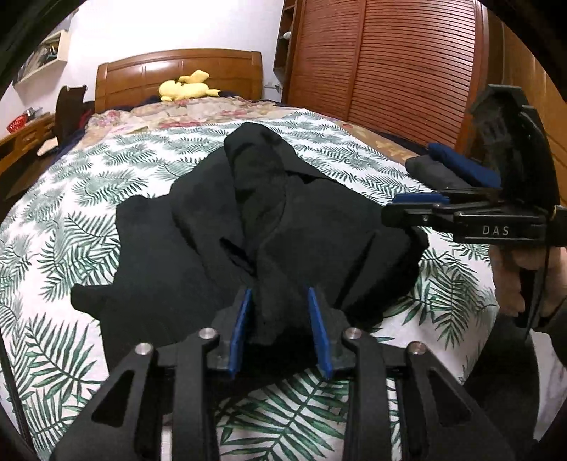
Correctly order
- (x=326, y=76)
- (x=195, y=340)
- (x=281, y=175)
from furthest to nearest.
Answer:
(x=326, y=76)
(x=281, y=175)
(x=195, y=340)

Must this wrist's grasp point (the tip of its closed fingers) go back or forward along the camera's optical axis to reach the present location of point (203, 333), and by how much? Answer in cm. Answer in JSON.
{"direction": "back", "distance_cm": 5.6}

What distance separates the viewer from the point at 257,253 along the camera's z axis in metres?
0.147

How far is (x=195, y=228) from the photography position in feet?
0.599

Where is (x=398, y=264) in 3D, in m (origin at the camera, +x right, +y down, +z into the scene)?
(0.092, 0.022, 0.154)

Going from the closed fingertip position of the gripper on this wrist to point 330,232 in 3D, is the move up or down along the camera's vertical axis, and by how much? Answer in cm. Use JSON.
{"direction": "up", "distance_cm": 3.8}

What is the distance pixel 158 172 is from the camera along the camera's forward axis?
39.9 centimetres

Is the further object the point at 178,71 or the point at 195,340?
the point at 178,71

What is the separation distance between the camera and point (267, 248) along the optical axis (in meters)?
0.145

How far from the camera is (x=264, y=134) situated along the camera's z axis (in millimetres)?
213

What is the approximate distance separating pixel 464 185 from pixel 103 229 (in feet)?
2.414

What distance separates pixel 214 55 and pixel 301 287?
203.5cm

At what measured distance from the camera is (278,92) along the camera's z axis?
6.144 ft

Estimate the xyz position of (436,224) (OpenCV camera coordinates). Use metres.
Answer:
(0.111, -0.009, 0.127)

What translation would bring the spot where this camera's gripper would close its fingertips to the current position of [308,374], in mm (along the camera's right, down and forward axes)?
(20, 63, 2)

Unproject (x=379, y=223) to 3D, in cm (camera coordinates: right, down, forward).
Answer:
(8.0, -1.0, 16.7)

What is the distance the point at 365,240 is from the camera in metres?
0.155

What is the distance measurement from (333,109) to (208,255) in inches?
53.13

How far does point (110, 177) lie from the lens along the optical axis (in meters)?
0.363

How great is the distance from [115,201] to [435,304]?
48.8cm

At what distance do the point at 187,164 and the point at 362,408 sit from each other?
0.512 metres

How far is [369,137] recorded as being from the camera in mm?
752

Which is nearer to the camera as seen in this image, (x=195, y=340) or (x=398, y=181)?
(x=195, y=340)

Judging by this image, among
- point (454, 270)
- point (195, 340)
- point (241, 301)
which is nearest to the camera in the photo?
point (195, 340)

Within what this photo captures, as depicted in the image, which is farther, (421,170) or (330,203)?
(421,170)

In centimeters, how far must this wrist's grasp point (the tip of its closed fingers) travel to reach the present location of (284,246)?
3.2

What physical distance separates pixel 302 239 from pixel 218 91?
1.655 meters
